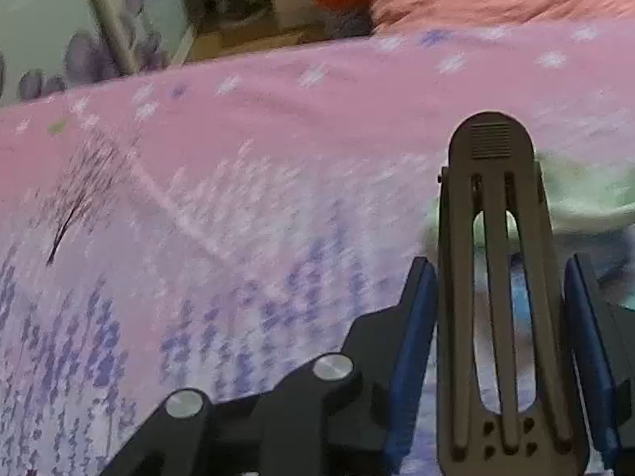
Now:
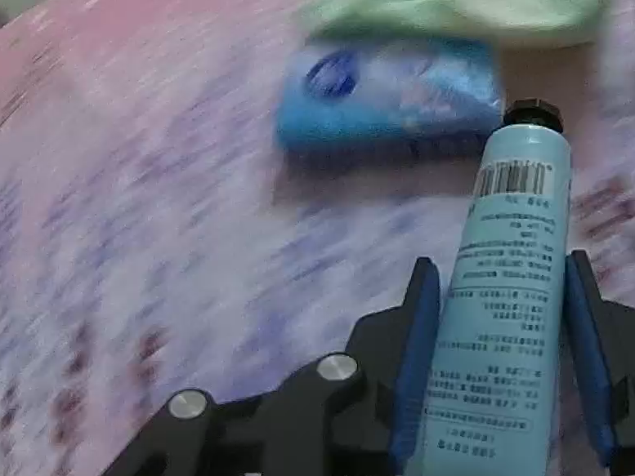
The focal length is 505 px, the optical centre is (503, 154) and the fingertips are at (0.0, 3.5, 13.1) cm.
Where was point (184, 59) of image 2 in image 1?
[279, 210]
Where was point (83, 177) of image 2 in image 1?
[200, 309]
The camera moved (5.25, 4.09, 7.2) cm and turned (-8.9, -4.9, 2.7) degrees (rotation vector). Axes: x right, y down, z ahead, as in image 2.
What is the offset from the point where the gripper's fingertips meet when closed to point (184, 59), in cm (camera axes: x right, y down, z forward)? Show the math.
In image 1: (279, 210)
Lens distortion: too large to triangulate
Depth by eye ≈ 20.7 cm
Right of the camera ≈ -15.5 cm
Down from the camera ≈ -4.6 cm
From the fingertips = (right, down, depth) - fingertips = (-15.5, -4.6, 20.7) - (0.0, 3.5, 13.1) = (-15.5, -8.1, 7.6) cm
Between the fingers? no
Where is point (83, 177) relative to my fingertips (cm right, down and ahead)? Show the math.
In image 1: (200, 309)
Lens distortion: too large to triangulate
Depth by eye ≈ 16.4 cm
Right of the camera ≈ -18.4 cm
Down from the camera ≈ 1.0 cm
From the fingertips = (right, down, depth) - fingertips = (-18.4, 1.0, 16.4) - (0.0, 3.5, 13.1) = (-18.4, -2.5, 3.3) cm
Between the fingers? no
